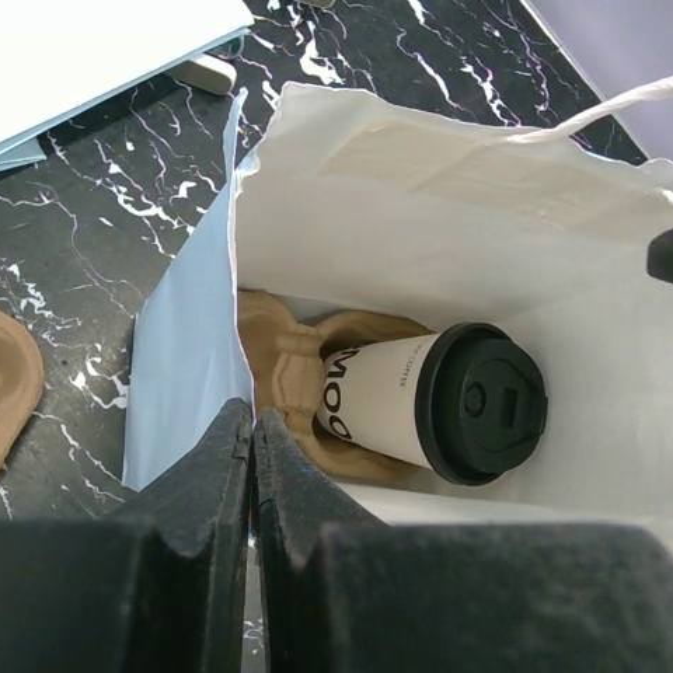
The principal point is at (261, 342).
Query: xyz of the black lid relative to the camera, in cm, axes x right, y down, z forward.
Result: (11.3, 2.2, 31.3)
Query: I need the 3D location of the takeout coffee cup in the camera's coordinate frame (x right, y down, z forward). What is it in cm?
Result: (9.0, 3.0, 31.4)
